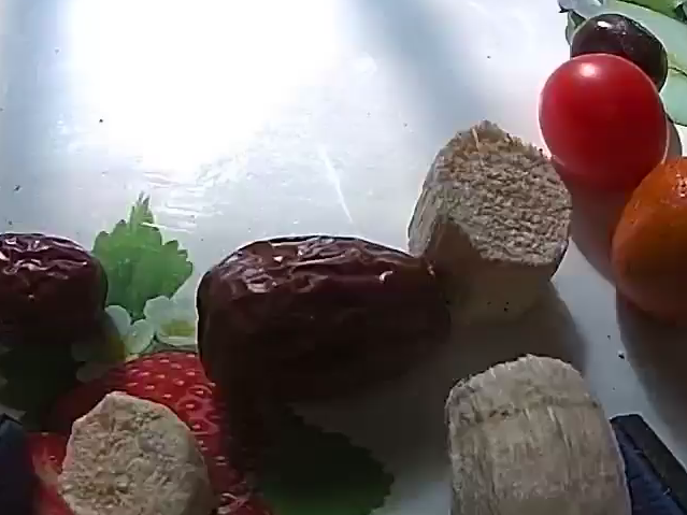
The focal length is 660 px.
required jaw opening for the wrinkled red date at (294, 318) - 26 millimeters
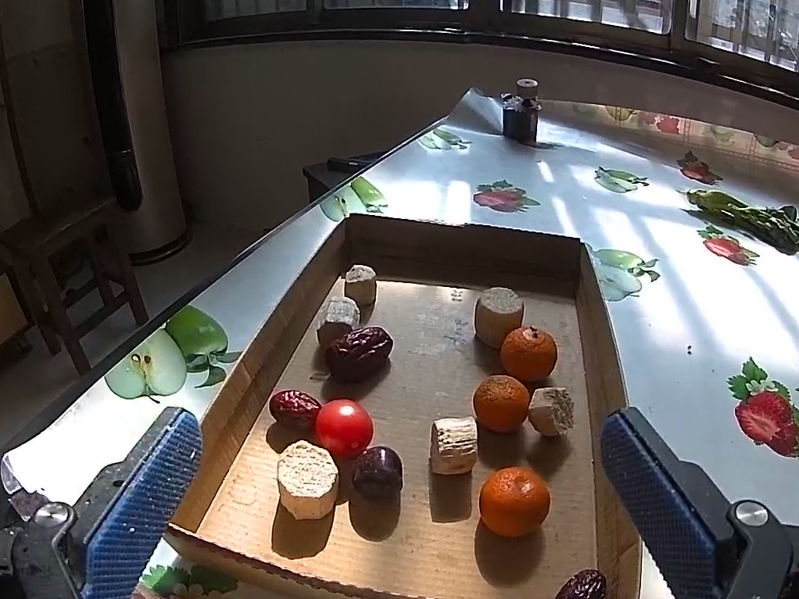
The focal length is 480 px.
required jaw opening for the red tomato - 29 millimeters
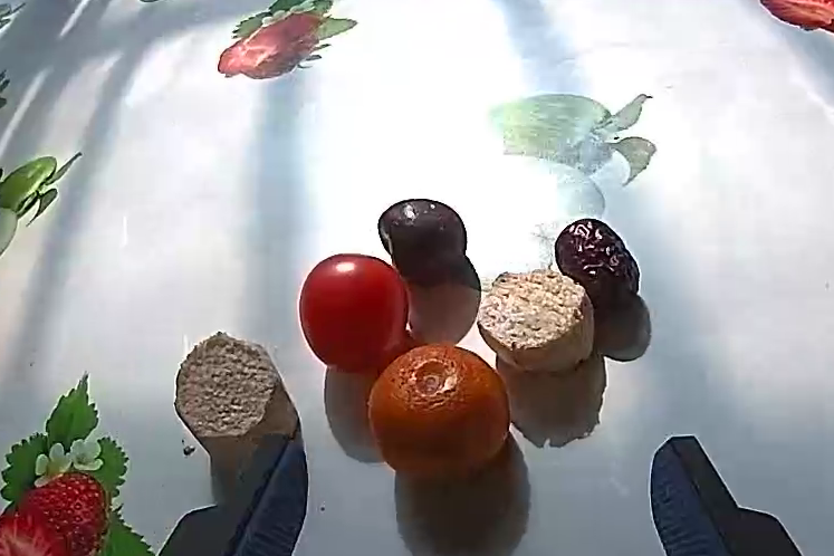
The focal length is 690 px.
required jaw opening for the cherry tomato at (352, 298) - 28 millimeters
